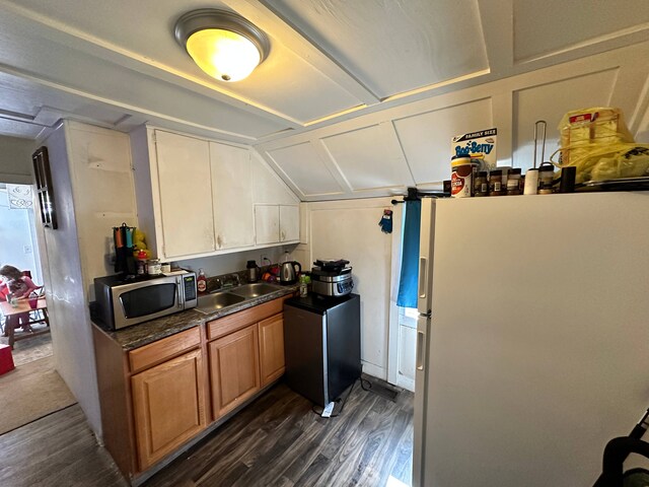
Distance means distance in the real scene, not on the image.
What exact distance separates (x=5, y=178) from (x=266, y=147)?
224 cm

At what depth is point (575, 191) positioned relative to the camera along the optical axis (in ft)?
2.77

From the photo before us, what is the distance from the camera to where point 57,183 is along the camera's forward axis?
6.07 feet

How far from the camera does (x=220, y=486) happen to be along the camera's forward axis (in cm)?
154

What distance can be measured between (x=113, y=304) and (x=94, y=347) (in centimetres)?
55

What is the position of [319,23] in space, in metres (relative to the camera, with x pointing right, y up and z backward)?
(-0.02, 0.82, -0.93)

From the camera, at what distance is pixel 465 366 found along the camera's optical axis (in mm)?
1024

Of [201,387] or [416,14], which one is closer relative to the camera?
[416,14]

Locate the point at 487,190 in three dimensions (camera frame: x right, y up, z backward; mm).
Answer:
(679, 222, -1041)

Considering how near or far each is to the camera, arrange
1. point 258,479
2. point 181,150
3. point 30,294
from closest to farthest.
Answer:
1. point 258,479
2. point 181,150
3. point 30,294

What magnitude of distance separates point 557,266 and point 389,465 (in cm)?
168

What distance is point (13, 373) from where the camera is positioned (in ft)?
8.73

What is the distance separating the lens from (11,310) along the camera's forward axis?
3.21 m

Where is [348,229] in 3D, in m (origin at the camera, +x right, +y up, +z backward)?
(0.25, 0.15, -2.65)

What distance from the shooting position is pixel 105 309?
1574mm

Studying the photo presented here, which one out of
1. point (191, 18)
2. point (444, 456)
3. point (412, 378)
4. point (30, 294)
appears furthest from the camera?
point (30, 294)

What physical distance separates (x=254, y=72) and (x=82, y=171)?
4.76ft

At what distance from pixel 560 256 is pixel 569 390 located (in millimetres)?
434

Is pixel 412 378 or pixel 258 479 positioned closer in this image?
pixel 258 479

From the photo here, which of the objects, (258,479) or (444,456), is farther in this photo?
(258,479)

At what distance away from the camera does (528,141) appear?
4.76 ft

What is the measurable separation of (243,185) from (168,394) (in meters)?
1.70

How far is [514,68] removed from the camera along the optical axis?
114 cm
